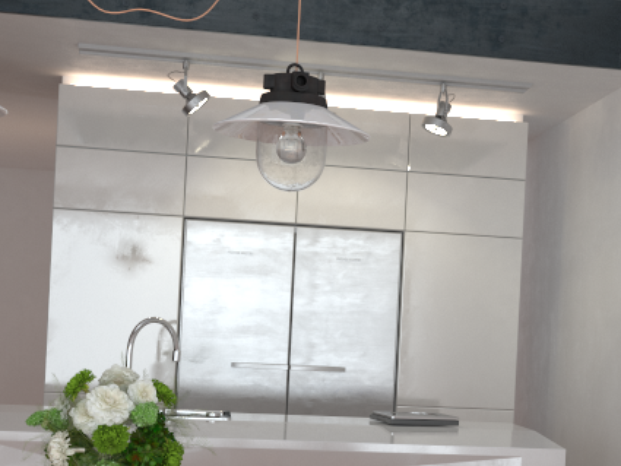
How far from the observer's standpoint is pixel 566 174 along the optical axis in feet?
23.0

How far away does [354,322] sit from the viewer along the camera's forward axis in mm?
6746

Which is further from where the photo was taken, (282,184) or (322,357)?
(322,357)

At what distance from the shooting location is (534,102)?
6.66 meters

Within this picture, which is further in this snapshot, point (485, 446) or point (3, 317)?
point (3, 317)

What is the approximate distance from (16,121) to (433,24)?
379cm

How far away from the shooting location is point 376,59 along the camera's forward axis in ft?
19.3

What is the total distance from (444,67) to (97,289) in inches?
82.2

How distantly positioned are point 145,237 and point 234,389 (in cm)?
89

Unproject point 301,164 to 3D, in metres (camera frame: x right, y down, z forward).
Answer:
(-0.02, -0.16, 3.06)

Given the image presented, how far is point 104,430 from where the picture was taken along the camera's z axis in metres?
2.96

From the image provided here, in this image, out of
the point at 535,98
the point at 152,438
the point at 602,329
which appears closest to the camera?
the point at 152,438

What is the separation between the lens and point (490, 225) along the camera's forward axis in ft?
22.4

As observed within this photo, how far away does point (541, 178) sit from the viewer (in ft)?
24.8

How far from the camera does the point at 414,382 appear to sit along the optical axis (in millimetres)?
6735

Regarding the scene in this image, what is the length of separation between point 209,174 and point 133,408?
3.83 m

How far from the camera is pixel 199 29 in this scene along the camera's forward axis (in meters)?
5.55

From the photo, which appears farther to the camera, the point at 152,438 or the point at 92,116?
the point at 92,116

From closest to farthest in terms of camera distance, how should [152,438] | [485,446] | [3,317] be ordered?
[152,438], [485,446], [3,317]

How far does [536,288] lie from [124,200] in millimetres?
2420

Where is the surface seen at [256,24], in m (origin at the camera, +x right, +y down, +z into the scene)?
(-0.22, -0.87, 5.57)

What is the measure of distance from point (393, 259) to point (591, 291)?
106cm

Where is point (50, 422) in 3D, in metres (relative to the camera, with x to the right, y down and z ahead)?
(-0.59, 0.43, 3.02)
